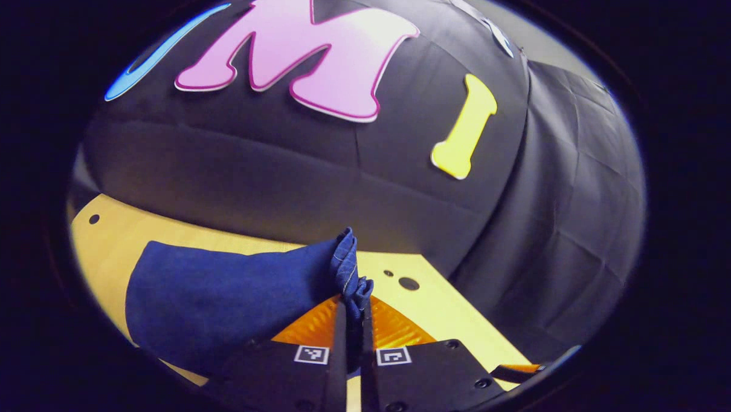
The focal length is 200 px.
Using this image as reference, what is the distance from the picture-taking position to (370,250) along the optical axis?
542mm

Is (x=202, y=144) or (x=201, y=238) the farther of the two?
(x=201, y=238)

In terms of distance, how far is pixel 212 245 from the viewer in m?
0.328

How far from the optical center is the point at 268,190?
344 mm

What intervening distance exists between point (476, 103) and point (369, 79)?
30.4 centimetres

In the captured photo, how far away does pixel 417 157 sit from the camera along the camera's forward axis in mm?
408

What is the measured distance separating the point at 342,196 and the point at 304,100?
229mm

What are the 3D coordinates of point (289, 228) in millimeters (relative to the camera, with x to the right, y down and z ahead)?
(-173, 58, 415)

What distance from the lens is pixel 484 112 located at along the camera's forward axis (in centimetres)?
40.0

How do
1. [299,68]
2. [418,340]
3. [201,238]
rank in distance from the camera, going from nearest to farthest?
1. [418,340]
2. [299,68]
3. [201,238]

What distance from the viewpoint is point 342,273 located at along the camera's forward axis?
13.2cm

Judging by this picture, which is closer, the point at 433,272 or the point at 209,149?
the point at 209,149

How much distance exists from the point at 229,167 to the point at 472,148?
1.879ft

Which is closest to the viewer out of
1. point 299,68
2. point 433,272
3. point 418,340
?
point 418,340

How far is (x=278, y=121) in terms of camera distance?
27.1cm

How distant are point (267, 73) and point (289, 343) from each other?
0.360 metres

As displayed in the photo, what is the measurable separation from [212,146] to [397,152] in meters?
0.364

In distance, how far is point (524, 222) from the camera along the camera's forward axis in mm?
562

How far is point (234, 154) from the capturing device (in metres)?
0.277

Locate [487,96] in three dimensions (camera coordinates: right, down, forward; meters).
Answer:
(0.342, -0.346, 0.375)

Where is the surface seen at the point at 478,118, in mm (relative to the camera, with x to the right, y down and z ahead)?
(302, -265, 402)

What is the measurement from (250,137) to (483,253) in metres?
0.891
